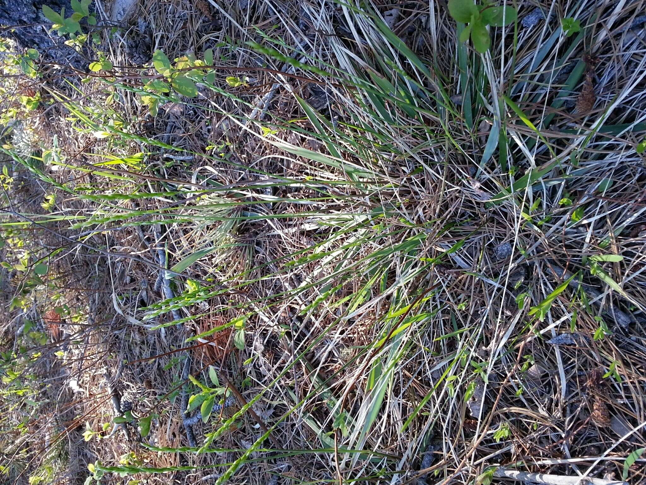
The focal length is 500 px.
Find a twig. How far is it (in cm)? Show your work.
Pixel: (186, 354)
Opposite edges: (157, 225), (194, 447)
Apparent size = sqrt((194 - 157)**2 + (447 - 225)**2) = 225 px
Actual size ~ 30.5 cm
Distance from the camera = focal length * actual size / apparent size = 500 * 30.5 / 225 = 67.8 cm
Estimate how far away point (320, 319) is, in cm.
58.8
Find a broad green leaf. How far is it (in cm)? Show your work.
Pixel: (192, 259)
Opposite edges: (170, 270), (214, 247)
Apparent size = sqrt((214 - 170)**2 + (270 - 247)**2) = 50 px
Actual size ~ 6.0 cm
Distance from the camera = focal length * actual size / apparent size = 500 * 6.0 / 50 = 60.0 cm
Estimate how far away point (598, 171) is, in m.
0.473
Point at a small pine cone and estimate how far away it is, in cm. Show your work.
Pixel: (586, 96)
Opposite edges: (581, 115), (591, 72)
Apparent size = sqrt((591 - 581)**2 + (115 - 72)**2) = 44 px
Actual size ~ 4.0 cm
Distance from the camera = focal length * actual size / apparent size = 500 * 4.0 / 44 = 45.5 cm
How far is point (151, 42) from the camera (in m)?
0.672
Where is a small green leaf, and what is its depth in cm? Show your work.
Pixel: (549, 301)
Opposite edges: (536, 315), (573, 275)
Apparent size = sqrt((573 - 536)**2 + (315 - 275)**2) = 54 px
Actual size ~ 4.9 cm
Distance from the camera = focal length * actual size / apparent size = 500 * 4.9 / 54 = 45.4 cm
